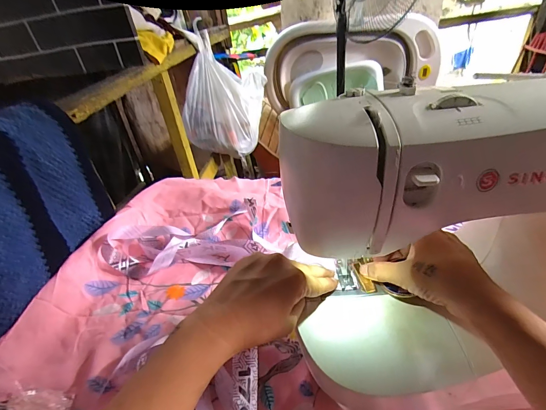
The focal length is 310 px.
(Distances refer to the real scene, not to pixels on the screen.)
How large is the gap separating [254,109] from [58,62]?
64.7cm

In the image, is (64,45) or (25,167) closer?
(25,167)

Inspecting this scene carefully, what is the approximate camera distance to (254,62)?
1.58 metres

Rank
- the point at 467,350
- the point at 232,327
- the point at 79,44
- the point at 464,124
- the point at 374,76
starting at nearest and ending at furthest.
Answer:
the point at 464,124
the point at 232,327
the point at 467,350
the point at 79,44
the point at 374,76

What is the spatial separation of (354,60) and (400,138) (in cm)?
143.5

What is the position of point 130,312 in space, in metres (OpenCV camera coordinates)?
(-0.198, 0.148, 0.427)

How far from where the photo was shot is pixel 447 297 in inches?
9.51

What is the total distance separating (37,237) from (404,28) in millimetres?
1628

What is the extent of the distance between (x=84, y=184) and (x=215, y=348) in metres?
0.39

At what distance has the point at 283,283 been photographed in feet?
0.84

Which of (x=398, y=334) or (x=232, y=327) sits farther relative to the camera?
(x=398, y=334)

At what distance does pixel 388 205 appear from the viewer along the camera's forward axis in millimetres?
215

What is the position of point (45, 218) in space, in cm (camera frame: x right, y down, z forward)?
(-31.1, 1.8, 42.2)

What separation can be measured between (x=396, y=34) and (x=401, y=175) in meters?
1.54

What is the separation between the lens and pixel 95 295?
45.2 cm

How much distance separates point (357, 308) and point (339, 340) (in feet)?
0.13

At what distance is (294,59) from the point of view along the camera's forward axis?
5.190ft

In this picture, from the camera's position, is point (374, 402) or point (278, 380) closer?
point (374, 402)

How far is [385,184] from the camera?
20.7 centimetres

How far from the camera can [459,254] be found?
10.44 inches

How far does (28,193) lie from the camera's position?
1.307 feet

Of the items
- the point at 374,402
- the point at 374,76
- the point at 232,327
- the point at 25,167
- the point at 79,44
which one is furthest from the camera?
the point at 374,76

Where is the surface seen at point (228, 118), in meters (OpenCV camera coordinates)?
(-0.172, -0.335, 1.195)
